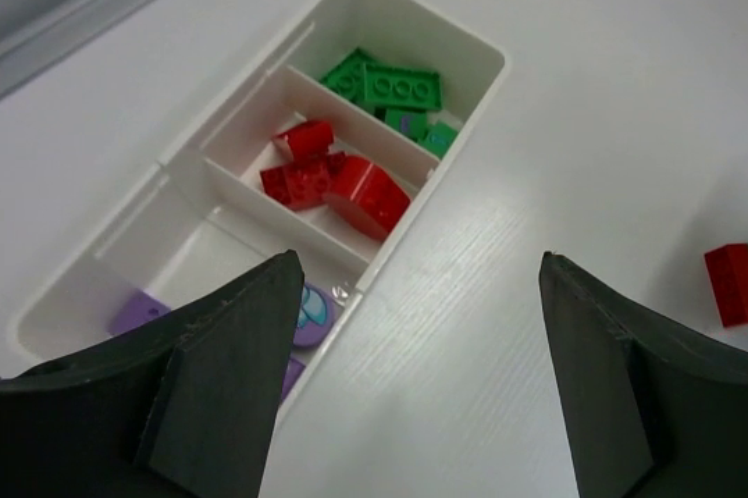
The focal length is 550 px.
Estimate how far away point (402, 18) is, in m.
0.408
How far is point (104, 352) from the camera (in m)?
0.083
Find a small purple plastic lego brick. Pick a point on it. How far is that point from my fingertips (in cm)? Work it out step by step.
Where the fingertips would meet: at (418, 267), depth ≈ 14.9 cm
Small purple plastic lego brick: at (142, 309), depth ≈ 34.8 cm
Ahead = object depth − fingertip depth = 34.8 − 14.9 = 19.9 cm
Right of the fingertips ≈ -18.7 cm
Down from the fingertips ≈ 5.2 cm
Straight-line distance = √(ahead² + right² + down²) = √(19.9² + (-18.7)² + 5.2²) = 27.8 cm
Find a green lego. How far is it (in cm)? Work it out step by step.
Pixel: (389, 86)
Edge pixels: (365, 82), (440, 93)
Size in the image = √((440 − 365)² + (93 − 82)²) = 76 px
Real size ≈ 6.0 cm
Distance = focal length × real size / size in the image = 550 × 6.0 / 76 = 43.4 cm
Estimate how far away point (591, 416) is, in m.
0.104
